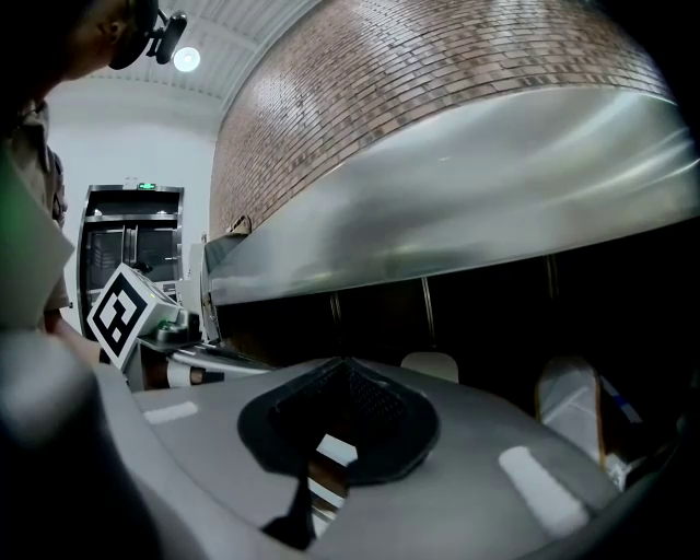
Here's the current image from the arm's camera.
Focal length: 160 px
Q: Next, the distance between the surface at [310, 219] and the surface at [411, 361].
[1] 15.7 cm [2] 35.4 cm [3] 23.6 cm [4] 10.5 cm
A: [2]
Q: What's the camera's distance to the surface at [213, 176]?
[1] 39.4 cm [2] 70.7 cm [3] 126.8 cm [4] 227.6 cm
A: [4]
Q: i need the depth for the surface at [319, 203]
[1] 5.8 cm [2] 17.4 cm [3] 10.1 cm [4] 3.4 cm
A: [3]
